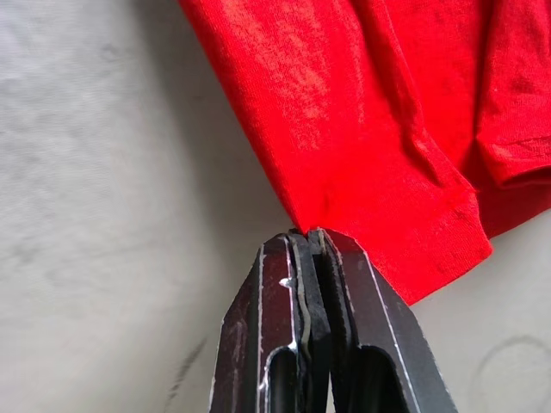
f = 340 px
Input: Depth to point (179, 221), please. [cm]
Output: Approximately 10.1 centimetres
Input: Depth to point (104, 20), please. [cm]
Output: Approximately 9.0 centimetres
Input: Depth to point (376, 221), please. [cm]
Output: Approximately 11.1 centimetres
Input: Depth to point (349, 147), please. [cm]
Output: Approximately 11.2 centimetres
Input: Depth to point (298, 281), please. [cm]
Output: Approximately 7.0 centimetres
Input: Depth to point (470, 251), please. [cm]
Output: Approximately 11.8 centimetres
